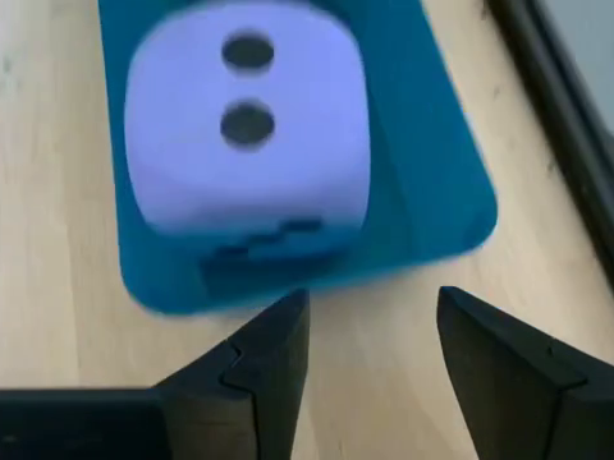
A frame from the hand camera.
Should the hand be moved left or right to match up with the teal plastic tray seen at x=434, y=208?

right

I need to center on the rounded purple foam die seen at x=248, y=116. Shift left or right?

Left, as far as I can tell.

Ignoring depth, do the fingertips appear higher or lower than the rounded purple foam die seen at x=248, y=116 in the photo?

The fingertips are lower in the photo.

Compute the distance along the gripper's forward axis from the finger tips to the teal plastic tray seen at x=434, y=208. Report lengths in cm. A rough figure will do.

The teal plastic tray seen at x=434, y=208 is 8 cm ahead.

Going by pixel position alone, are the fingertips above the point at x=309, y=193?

No.

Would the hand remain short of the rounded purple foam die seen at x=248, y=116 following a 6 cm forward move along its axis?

no

